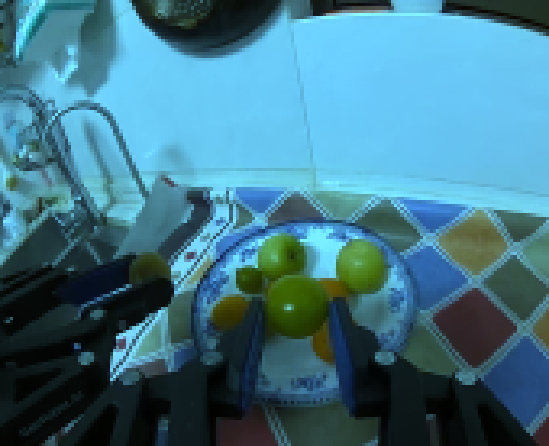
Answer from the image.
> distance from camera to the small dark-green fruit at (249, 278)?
about 270 millimetres
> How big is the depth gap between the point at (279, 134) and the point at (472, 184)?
about 76 millimetres
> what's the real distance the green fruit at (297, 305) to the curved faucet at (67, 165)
about 582 millimetres
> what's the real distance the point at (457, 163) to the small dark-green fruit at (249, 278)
about 256 millimetres
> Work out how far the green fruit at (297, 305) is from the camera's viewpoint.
about 109 millimetres
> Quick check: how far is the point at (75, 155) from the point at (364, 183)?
about 730 millimetres
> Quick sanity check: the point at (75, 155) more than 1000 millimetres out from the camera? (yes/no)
no
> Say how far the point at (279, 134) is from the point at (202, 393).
about 311 millimetres
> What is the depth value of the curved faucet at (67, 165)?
about 451 millimetres
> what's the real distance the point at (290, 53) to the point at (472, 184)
about 249 millimetres
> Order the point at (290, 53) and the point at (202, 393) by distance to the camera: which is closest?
the point at (202, 393)
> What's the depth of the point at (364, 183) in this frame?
about 318 millimetres
